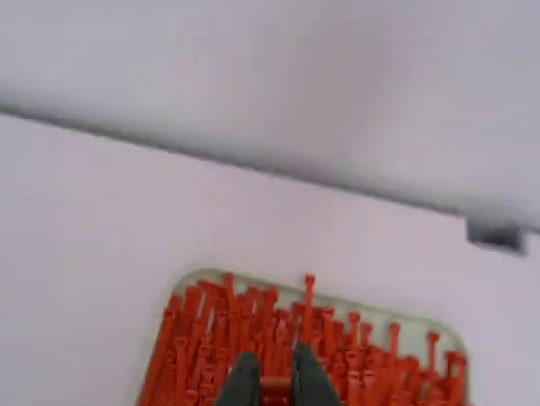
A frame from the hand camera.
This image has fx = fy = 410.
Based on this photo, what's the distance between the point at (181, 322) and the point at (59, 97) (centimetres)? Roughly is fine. I'd say 27 centimetres.
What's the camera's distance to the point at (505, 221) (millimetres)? 444 millimetres, roughly.
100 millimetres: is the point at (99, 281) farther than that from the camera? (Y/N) Y.
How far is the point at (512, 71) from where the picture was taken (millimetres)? That's 301 millimetres.
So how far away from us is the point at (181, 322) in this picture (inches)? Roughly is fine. 13 inches or so.
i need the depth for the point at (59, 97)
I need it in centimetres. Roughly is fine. That's 42 centimetres.
